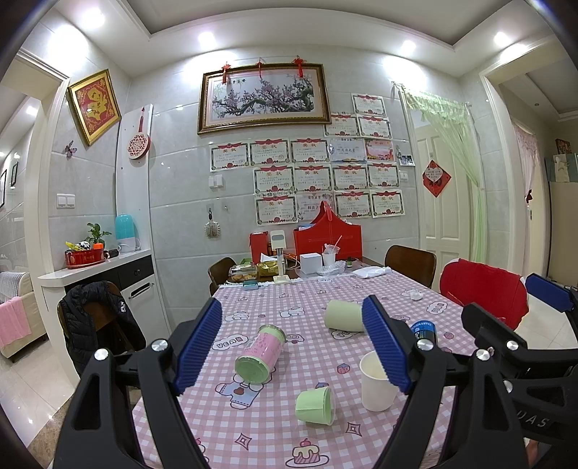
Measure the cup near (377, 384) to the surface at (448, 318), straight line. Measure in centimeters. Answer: Approx. 39.6 cm.
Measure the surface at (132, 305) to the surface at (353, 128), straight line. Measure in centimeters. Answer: Approx. 197.3 cm.
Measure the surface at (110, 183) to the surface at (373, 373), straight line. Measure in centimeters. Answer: Approx. 200.3 cm.
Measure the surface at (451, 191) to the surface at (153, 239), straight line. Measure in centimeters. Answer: Approx. 289.7 cm.
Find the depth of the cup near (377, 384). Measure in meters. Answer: Approx. 0.238 m.
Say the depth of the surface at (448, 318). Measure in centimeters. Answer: Approx. 47.5 cm.
